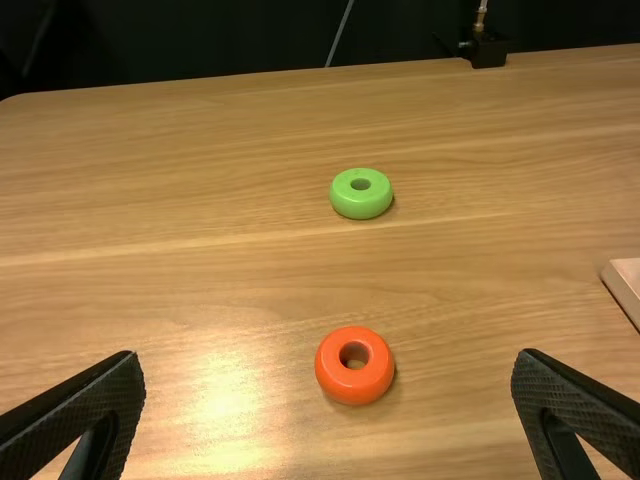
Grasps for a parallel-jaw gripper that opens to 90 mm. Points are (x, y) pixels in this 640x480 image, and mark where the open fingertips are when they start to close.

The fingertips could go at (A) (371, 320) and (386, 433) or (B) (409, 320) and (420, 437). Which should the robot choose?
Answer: A

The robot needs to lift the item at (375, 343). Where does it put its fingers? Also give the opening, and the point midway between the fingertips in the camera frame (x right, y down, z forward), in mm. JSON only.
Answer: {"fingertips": [[297, 369], [411, 374]], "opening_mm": 64, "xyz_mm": [17, 75, 218]}

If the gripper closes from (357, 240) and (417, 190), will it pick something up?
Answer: No

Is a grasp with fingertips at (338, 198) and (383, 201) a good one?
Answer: No

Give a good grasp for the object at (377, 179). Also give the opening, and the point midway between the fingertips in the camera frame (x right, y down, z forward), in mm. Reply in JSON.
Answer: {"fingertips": [[317, 199], [404, 200]], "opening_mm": 73, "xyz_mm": [32, -32, 331]}

